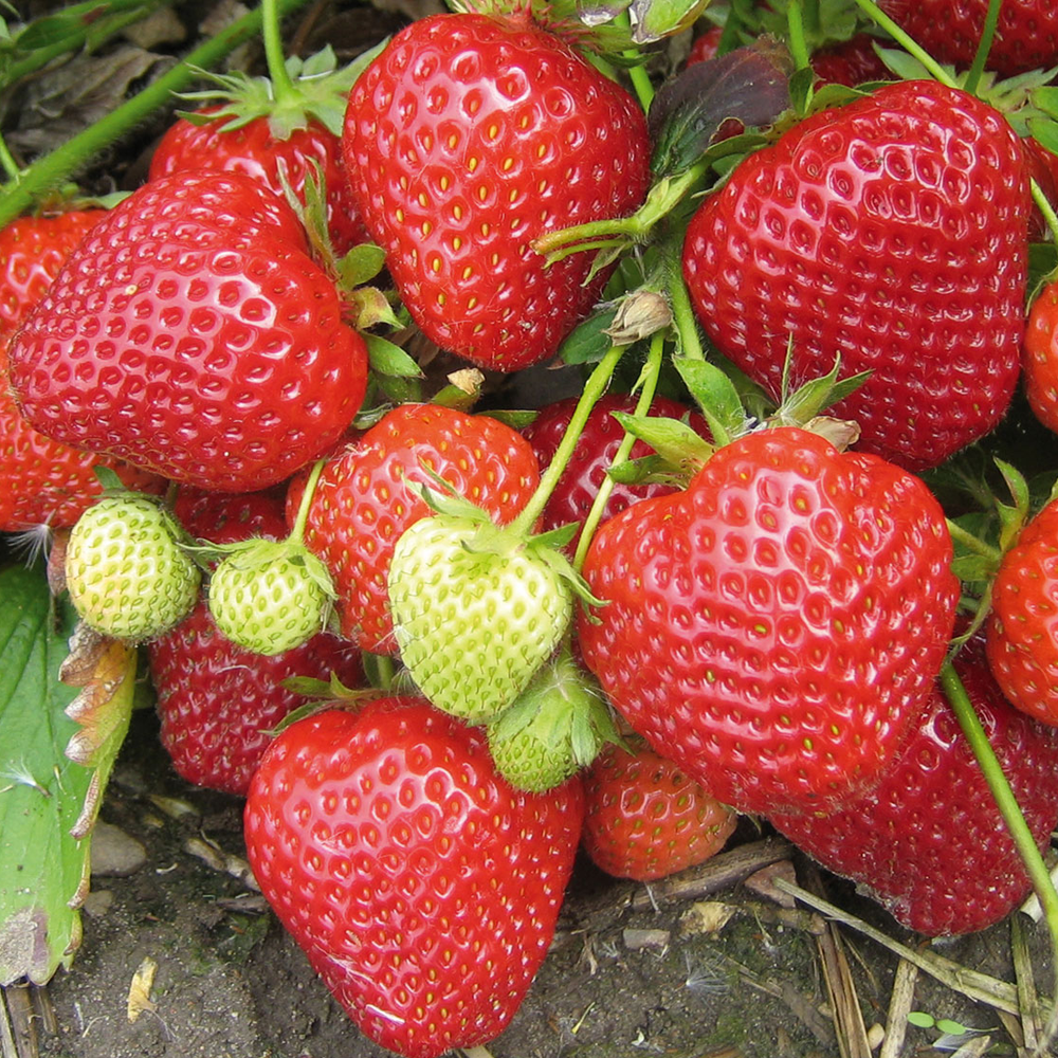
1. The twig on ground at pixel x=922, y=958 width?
Looks like 0.2 cm.
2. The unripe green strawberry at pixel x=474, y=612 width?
Looks like 1.9 cm.
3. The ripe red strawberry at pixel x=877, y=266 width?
Looks like 3.8 cm.
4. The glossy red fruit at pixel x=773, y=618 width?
Looks like 3.7 cm.
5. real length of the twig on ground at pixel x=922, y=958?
3.5 cm, roughly.
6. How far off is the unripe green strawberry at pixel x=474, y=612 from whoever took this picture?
Approximately 17.9 cm.
